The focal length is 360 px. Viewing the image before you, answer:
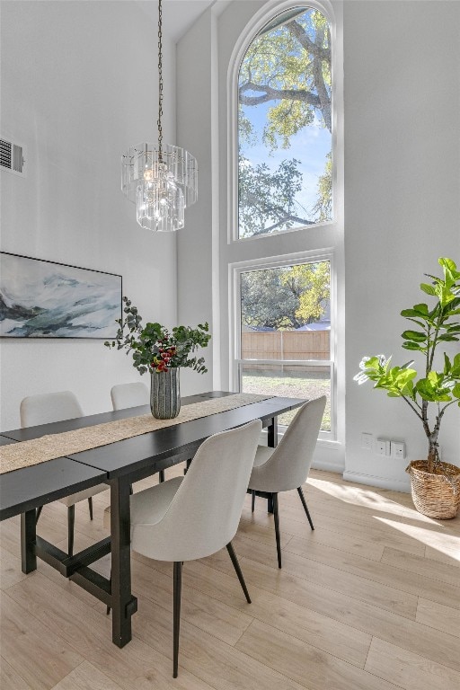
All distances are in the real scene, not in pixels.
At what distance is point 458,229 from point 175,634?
9.91 feet

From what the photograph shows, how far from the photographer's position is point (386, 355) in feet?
9.77

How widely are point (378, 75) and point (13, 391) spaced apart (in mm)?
3907

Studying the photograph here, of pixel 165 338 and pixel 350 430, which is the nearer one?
pixel 165 338

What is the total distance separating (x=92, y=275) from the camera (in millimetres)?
3393

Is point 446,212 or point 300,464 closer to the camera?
point 300,464

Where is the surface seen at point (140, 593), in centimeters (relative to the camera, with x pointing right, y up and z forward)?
(-43, -121, 175)

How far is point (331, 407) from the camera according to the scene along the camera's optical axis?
3.50 meters

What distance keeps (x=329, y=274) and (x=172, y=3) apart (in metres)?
3.52

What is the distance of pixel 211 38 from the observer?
416 cm

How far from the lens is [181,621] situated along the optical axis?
1.56m

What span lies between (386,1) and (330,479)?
158 inches

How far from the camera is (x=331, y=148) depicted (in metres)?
3.49

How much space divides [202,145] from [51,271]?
2.37 metres

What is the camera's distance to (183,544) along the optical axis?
135 centimetres

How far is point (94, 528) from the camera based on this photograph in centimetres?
235

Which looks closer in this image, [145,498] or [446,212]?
[145,498]

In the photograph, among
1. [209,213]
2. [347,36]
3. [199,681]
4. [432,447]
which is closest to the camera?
[199,681]

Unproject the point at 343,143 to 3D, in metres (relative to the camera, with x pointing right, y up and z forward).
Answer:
(1.02, 1.81, 3.24)

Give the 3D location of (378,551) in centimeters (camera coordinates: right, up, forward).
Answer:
(87, -120, 211)

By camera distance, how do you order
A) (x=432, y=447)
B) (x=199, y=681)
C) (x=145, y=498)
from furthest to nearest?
(x=432, y=447)
(x=145, y=498)
(x=199, y=681)

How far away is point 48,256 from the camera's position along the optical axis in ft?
10.0

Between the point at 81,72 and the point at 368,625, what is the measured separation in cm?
457
